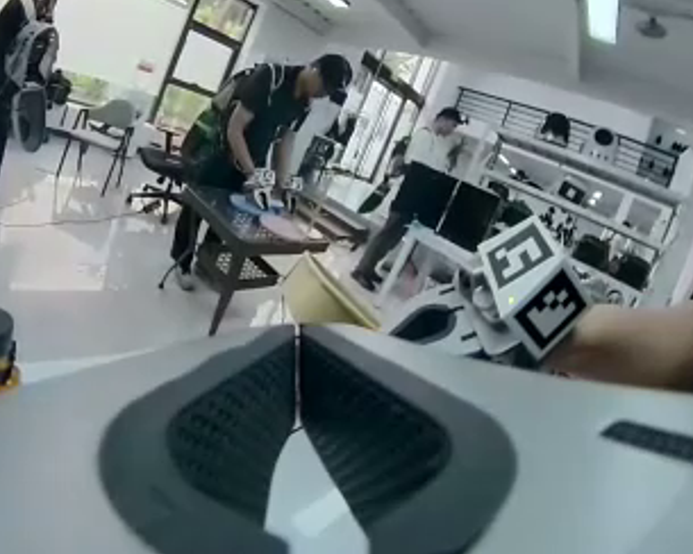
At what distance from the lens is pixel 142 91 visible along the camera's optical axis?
307.4cm

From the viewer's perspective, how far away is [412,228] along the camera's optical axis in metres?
2.740

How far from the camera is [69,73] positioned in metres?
2.597

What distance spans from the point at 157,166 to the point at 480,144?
289.9 cm

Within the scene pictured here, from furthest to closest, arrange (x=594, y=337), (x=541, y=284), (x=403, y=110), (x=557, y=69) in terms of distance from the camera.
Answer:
(x=403, y=110), (x=557, y=69), (x=594, y=337), (x=541, y=284)

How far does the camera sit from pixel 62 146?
8.661 feet

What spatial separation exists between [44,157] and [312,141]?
3.222 meters

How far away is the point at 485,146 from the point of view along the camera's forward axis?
3.135 metres

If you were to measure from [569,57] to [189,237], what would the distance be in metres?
3.689

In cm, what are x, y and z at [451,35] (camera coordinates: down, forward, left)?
(-272.0, 332.1, -134.4)

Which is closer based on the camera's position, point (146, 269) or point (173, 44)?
point (146, 269)

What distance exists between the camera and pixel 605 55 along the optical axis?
2391 mm

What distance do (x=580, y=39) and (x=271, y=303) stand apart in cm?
315.3

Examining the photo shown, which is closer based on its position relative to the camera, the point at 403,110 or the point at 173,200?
the point at 173,200

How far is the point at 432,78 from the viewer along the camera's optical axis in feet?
14.190

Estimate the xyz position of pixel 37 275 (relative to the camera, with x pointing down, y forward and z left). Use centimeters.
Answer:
(11.2, 143.7, 159.9)

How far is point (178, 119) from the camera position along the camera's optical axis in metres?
3.876

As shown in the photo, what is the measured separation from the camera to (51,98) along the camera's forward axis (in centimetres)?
238.9

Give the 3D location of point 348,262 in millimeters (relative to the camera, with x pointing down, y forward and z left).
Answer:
(-150, 3678, -26)

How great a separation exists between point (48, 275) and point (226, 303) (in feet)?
3.297

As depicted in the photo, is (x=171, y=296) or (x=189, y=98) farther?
(x=189, y=98)

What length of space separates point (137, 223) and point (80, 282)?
2.847 ft

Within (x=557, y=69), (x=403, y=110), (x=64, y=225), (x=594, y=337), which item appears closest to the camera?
(x=594, y=337)
